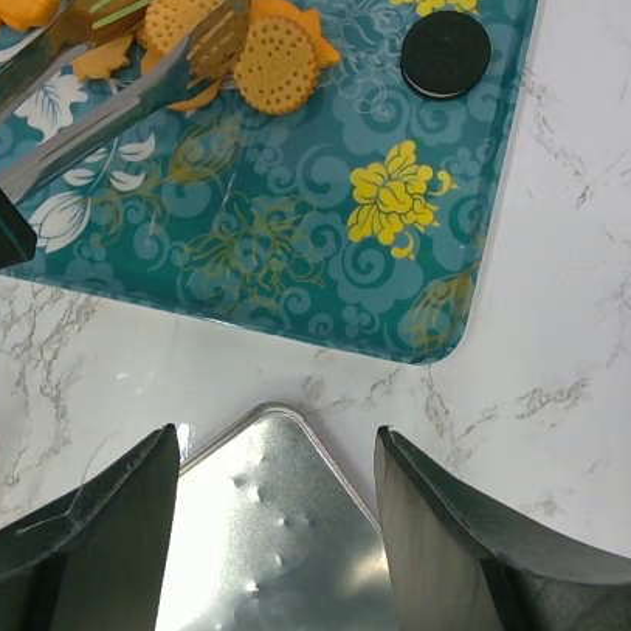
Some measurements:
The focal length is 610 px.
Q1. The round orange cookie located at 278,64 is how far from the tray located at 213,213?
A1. Roughly 3 inches

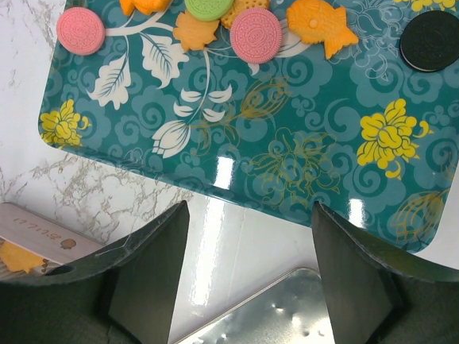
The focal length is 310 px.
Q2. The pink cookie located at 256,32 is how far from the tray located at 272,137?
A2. Roughly 4 inches

